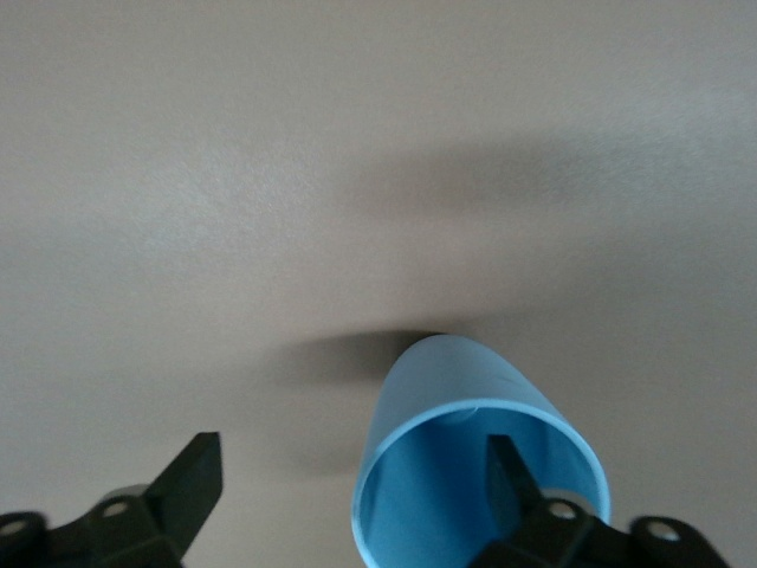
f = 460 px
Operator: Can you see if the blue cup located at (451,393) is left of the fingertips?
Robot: No.
